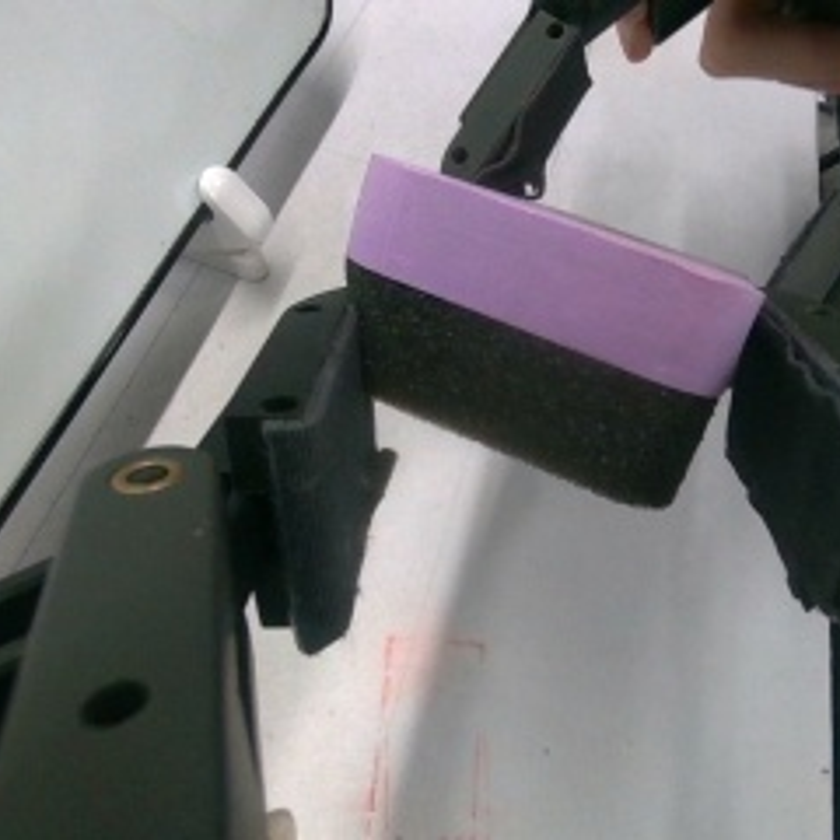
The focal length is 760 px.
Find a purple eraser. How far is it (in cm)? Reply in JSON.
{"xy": [635, 306], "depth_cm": 9.5}
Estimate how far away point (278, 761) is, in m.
0.16
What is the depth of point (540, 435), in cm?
10.5
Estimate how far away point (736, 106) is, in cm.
33.2
